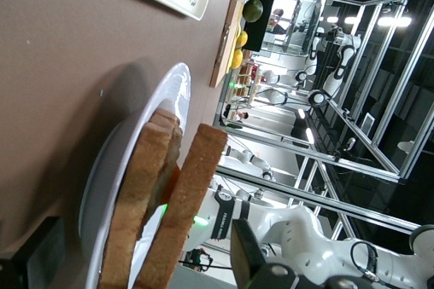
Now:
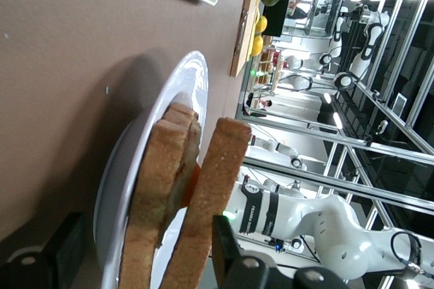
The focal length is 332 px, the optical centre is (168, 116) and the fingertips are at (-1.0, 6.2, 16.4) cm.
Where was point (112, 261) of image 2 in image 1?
[97, 250]
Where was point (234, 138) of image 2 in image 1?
[212, 142]
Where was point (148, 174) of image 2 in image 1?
[135, 169]
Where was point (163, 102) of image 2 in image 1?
[151, 107]
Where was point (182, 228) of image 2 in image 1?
[162, 219]
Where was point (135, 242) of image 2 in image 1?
[119, 231]
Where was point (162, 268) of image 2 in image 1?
[143, 256]
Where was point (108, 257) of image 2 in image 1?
[95, 245]
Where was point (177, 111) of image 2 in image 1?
[162, 116]
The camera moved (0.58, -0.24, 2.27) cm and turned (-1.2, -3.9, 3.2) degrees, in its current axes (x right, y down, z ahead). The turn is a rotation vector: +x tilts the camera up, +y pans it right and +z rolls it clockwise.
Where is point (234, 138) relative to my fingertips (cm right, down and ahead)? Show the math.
Match in image 1: (212, 142)
Lens distortion: small
Without the rotation = (212, 142) rotated by (1.2, 3.9, -3.2) degrees = (236, 132)
Parallax in y = 132 − 138 = -6 px, too small to triangulate
Depth by eye ≈ 17.4 cm
Right of the camera = (x − centre x) × depth / focal length = (234 − 168) × 17.4 / 332 = 3.5 cm
Down from the camera = (y − centre y) × depth / focal length = (138 − 116) × 17.4 / 332 = 1.2 cm
Offset = (right, down, depth) − fingertips = (3.5, 1.2, 17.4) − (-1.0, 6.2, 16.4) = (4.5, -5.0, 1.0) cm
If I closed now, would that point be between the fingertips? no
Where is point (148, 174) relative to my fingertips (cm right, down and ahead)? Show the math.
Match in image 1: (135, 169)
Lens distortion: small
Without the rotation = (135, 169) rotated by (1.2, 3.9, -3.2) degrees = (161, 163)
Parallax in x = 161 − 148 = 13 px
Pixels from centre = 161 − 168 = -7 px
Depth = (focal length × move right − pixels from centre × move ahead) / parallax = (332 × 0.58 − (-7) × 2.27) / 13 = (192.56 − (-15.89)) / 13 = 208.45 / 13 = 16.0 cm
Right of the camera = (x − centre x) × depth / focal length = (148 − 168) × 16.0 / 332 = -1.0 cm
Down from the camera = (y − centre y) × depth / focal length = (174 − 116) × 16.0 / 332 = 2.8 cm
Offset = (right, down, depth) − fingertips = (-1.0, 2.8, 16.0) − (-1.0, 6.2, 16.4) = (0.0, -3.4, -0.4) cm
If I closed now, would that point be between the fingertips? no
